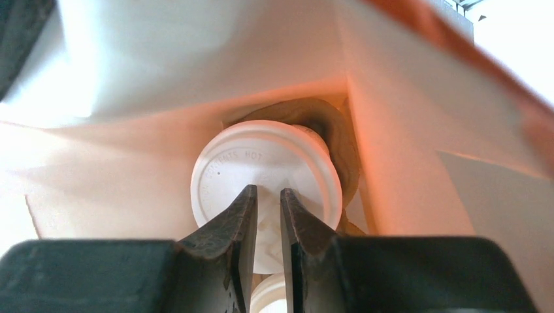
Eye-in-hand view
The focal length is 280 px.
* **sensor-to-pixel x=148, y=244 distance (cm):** 3.4
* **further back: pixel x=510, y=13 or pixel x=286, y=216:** pixel x=510, y=13
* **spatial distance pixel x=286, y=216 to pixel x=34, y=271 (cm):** 8.3
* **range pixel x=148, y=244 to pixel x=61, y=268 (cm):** 1.0
